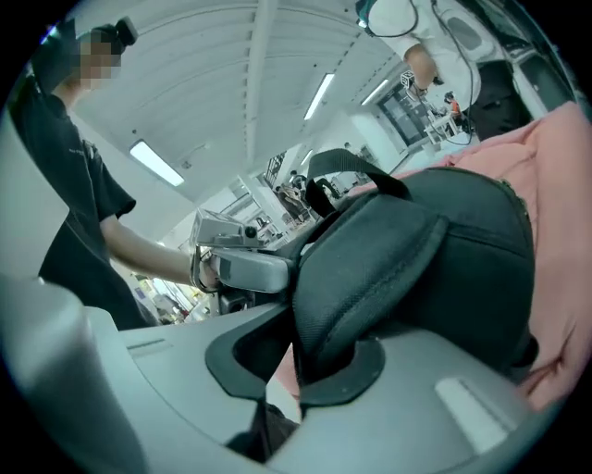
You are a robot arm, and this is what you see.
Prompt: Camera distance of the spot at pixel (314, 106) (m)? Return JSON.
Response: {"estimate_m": 2.39}

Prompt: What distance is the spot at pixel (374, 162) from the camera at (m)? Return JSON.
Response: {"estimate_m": 3.89}

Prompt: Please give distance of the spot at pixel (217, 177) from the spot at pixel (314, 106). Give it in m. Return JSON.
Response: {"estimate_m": 2.97}

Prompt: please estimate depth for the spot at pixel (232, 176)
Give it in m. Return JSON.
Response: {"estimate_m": 3.50}

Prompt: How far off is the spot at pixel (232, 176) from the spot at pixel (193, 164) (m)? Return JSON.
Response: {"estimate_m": 1.28}

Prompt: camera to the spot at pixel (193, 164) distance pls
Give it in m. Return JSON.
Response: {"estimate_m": 2.28}

